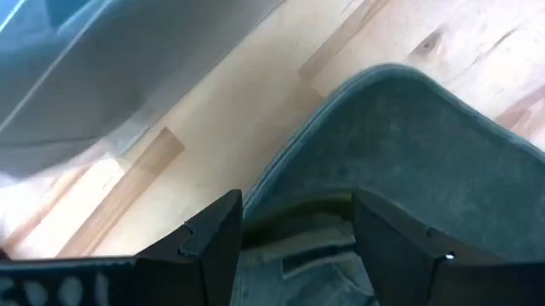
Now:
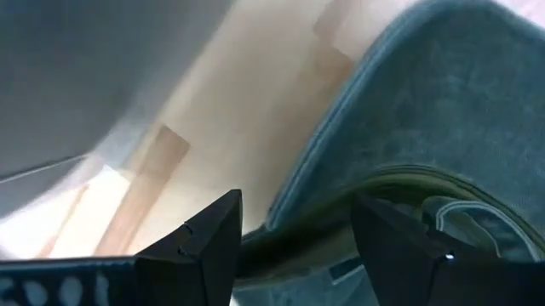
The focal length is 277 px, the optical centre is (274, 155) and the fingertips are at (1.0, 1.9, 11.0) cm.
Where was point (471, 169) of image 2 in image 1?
[403, 199]
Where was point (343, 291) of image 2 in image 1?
[291, 286]
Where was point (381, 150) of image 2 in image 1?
[334, 172]
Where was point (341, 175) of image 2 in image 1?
[300, 186]
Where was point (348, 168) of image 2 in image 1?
[306, 182]
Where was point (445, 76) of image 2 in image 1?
[389, 124]
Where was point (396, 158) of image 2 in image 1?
[345, 180]
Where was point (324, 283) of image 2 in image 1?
[276, 278]
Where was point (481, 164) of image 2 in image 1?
[411, 196]
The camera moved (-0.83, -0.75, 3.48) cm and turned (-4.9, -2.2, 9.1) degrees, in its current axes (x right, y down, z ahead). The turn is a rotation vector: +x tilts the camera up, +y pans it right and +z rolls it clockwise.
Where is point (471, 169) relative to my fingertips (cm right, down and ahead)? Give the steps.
In image 1: (403, 199)
Lens distortion: small
Without the rotation = (403, 199) rotated by (4.9, 2.2, -9.1) degrees = (419, 154)
Disparity in x = 419 - 471 = -52 px
Pixels from centre = 419 - 274 = 145 px
Depth = (focal length * move right - pixels from centre * move ahead) / disparity = (277 * (-0.83) - 145 * 3.48) / (-52) = (-229.91 - 504.6) / (-52) = -734.51 / (-52) = 14.1 cm
Right of the camera ~ 10.2 cm
Down from the camera ~ 0.7 cm
Offset = (right, down, depth) - fingertips = (10.2, 0.7, 14.1) - (1.0, 1.9, 11.0) = (9.2, -1.2, 3.1) cm
Between the fingers? no
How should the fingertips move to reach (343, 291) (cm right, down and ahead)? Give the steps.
In image 1: (291, 286)
Lens distortion: small
Without the rotation = (291, 286) rotated by (4.9, 2.2, -9.1) degrees = (319, 254)
Disparity in y = 254 - 291 = -37 px
Pixels from centre = 254 - 155 = 99 px
Depth = (focal length * move down - pixels from centre * move ahead) / disparity = (277 * (-0.75) - 99 * 3.48) / (-37) = (-207.75 - 344.52) / (-37) = -552.27 / (-37) = 14.9 cm
Right of the camera = (x - centre x) * depth / focal length = (343 - 274) * 14.9 / 277 = 3.7 cm
Down from the camera = (y - centre y) * depth / focal length = (291 - 155) * 14.9 / 277 = 7.3 cm
Offset = (right, down, depth) - fingertips = (3.7, 7.3, 14.9) - (1.0, 1.9, 11.0) = (2.7, 5.4, 3.9) cm
Between the fingers? no
